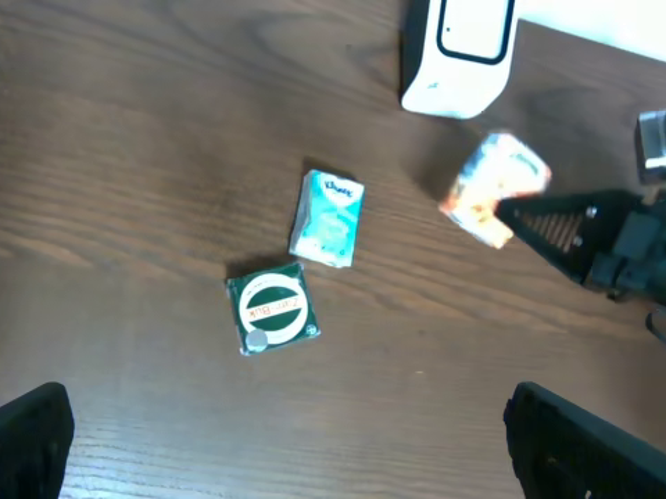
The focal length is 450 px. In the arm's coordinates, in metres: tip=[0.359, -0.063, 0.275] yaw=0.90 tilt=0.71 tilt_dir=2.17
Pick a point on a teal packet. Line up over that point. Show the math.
Teal packet: pixel (329, 208)
Where the gripper would land: (197, 365)
Offset right in the picture: about 0.101 m
Offset up in the picture: about 0.130 m
Picture right, in the arm's axes = (cos(yaw), sin(yaw)) = (cos(0.90), sin(0.90)) = (0.622, 0.783)
Picture up, in the arm's axes = (-sin(yaw), cos(yaw)) = (-0.783, 0.622)
Move = offset right * picture right + offset up * picture up = 0.101 * (0.622, 0.783) + 0.130 * (-0.783, 0.622) = (-0.039, 0.160) m
New position = tip + move = (0.359, -0.063) + (-0.039, 0.160) = (0.320, 0.097) m
Distance to move = sqrt((-0.039)^2 + 0.160^2) = 0.165 m
Lined up already (within 0.02 m)? 0.165 >= 0.02, so no
